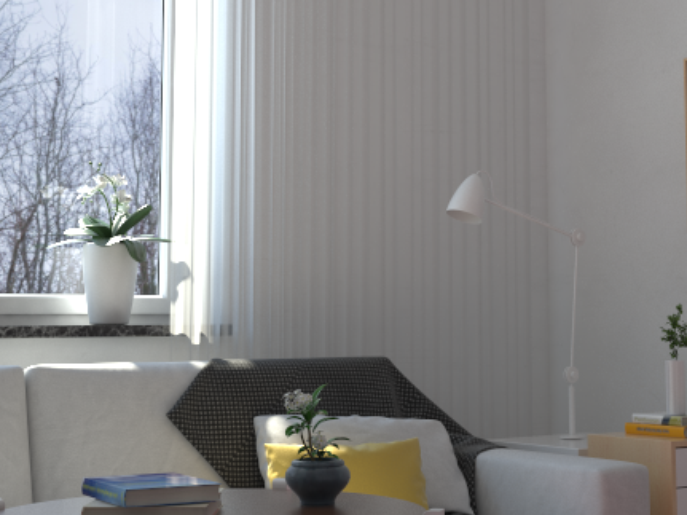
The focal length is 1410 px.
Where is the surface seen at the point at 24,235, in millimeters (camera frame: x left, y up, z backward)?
(880, 65, -4006)

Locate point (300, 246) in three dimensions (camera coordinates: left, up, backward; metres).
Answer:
(0.12, 0.03, -4.10)

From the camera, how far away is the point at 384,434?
11.8ft

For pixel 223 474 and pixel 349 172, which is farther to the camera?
pixel 349 172

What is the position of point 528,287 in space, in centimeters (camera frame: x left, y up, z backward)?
(-60, -10, -456)

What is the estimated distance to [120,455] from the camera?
3.43m

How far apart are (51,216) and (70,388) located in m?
0.77

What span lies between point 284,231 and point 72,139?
2.16 ft

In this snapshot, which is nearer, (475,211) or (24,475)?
(24,475)

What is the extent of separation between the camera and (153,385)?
354 centimetres

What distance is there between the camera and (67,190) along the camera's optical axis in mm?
4078

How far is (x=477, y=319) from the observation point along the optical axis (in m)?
4.44

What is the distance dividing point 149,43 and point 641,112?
1.53m

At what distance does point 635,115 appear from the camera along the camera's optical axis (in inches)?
173

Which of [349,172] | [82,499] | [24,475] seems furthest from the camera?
[349,172]

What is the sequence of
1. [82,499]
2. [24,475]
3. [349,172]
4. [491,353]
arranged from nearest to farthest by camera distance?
1. [82,499]
2. [24,475]
3. [349,172]
4. [491,353]

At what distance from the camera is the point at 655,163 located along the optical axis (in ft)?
14.1

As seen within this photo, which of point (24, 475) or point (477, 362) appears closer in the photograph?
point (24, 475)

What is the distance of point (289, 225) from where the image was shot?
4.09m

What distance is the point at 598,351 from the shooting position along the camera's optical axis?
4.51 metres

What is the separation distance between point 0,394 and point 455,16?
1.92 m

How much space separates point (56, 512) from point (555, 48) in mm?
3069

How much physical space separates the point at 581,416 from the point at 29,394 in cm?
190
